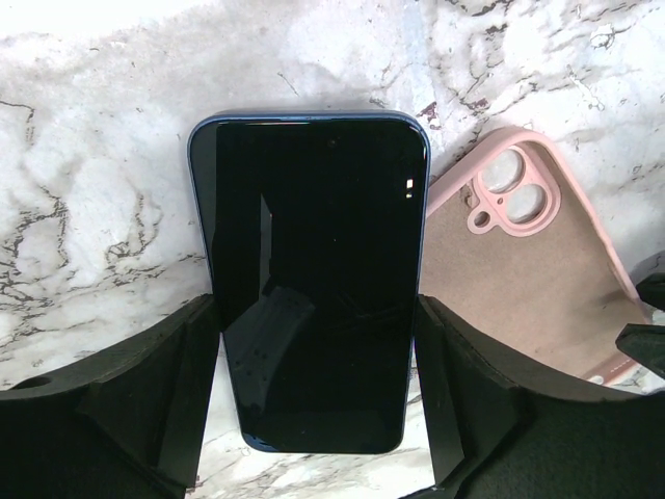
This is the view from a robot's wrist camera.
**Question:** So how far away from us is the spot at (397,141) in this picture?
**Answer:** 11.5 cm.

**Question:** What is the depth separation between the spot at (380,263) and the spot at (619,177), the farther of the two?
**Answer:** 2.8 cm.

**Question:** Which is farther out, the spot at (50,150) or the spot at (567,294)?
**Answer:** The spot at (567,294).

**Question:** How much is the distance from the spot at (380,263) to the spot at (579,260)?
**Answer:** 10.2 cm.

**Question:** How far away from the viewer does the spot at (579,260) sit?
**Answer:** 17.6 cm.

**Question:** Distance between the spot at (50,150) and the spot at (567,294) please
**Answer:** 20.6 cm.

